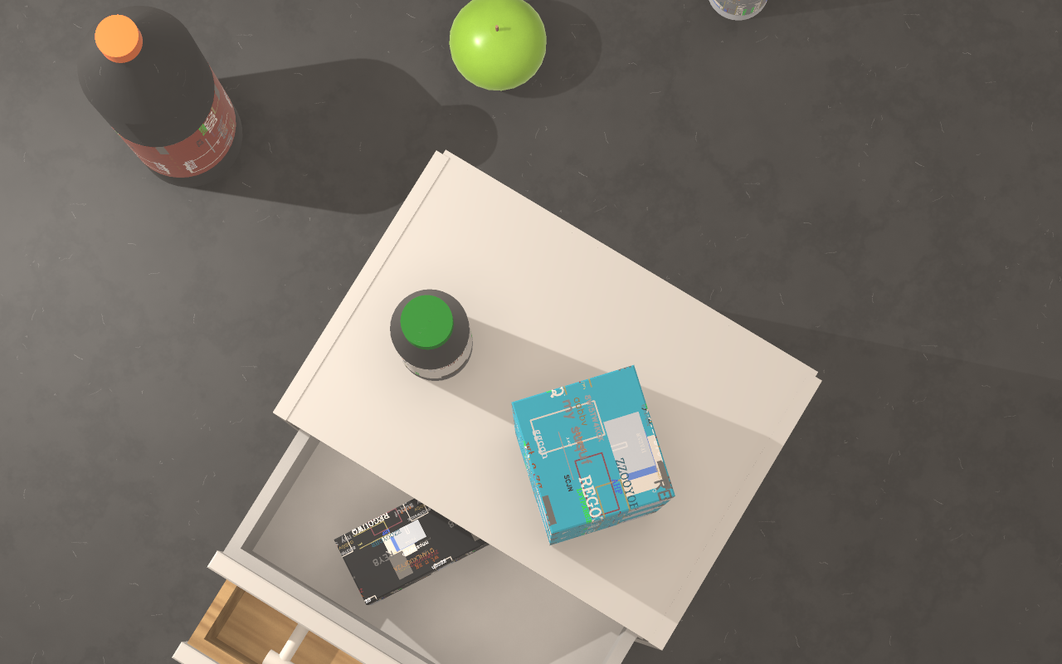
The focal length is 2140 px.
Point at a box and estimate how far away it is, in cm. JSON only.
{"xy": [591, 455], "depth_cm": 112.0}
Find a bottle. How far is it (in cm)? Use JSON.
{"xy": [431, 334], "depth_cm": 122.4}
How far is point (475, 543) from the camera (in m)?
1.35
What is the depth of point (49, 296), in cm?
176.5
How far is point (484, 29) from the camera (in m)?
1.72
